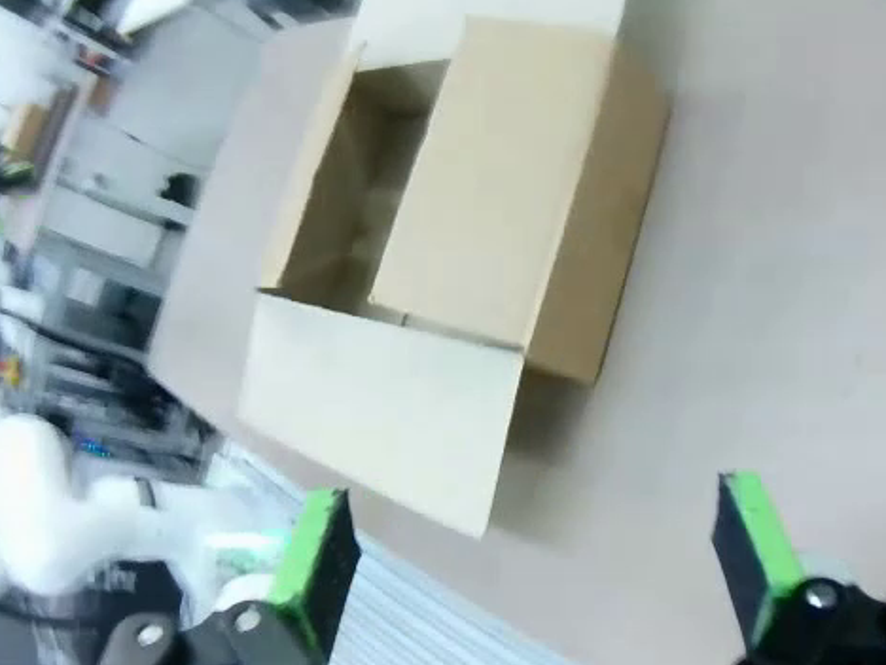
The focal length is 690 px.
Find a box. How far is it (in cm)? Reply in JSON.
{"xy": [455, 230], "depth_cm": 48.1}
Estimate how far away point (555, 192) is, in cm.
46.6
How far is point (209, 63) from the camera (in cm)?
330.8
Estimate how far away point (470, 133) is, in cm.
49.3
